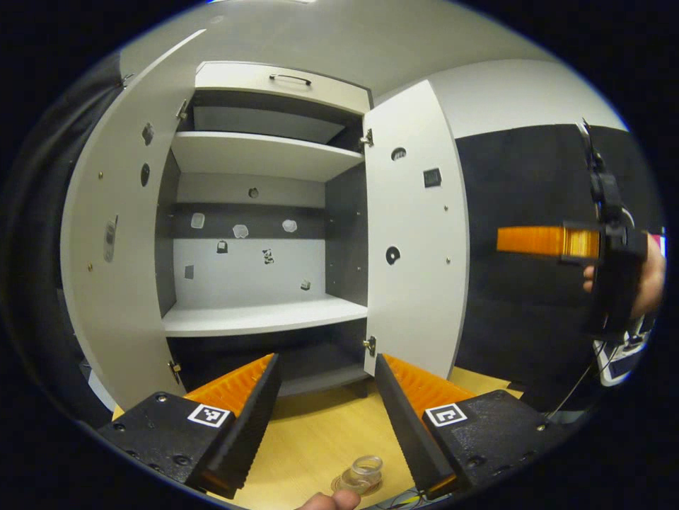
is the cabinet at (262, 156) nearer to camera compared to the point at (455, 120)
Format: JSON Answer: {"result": true}
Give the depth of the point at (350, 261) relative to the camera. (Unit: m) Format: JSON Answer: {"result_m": 0.632}
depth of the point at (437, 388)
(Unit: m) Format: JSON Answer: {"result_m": 0.093}
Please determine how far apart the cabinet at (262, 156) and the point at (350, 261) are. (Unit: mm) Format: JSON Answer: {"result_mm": 404}
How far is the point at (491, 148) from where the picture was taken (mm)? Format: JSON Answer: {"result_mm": 1087}
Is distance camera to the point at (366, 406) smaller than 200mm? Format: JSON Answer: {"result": false}
